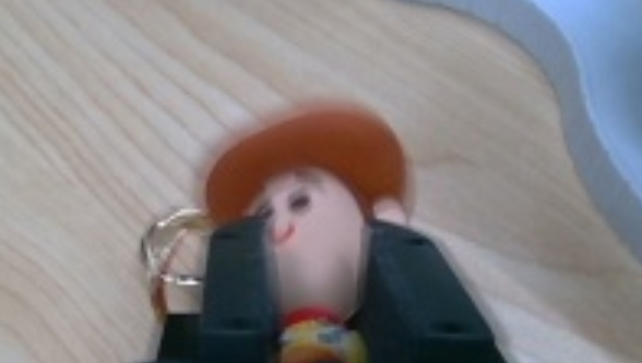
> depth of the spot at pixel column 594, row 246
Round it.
around 19 cm
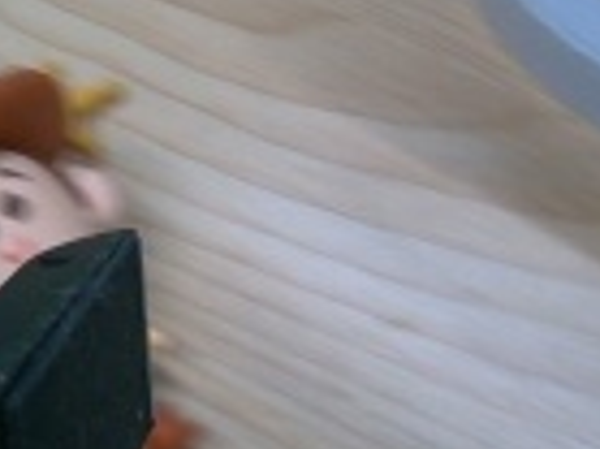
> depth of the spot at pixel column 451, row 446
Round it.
around 14 cm
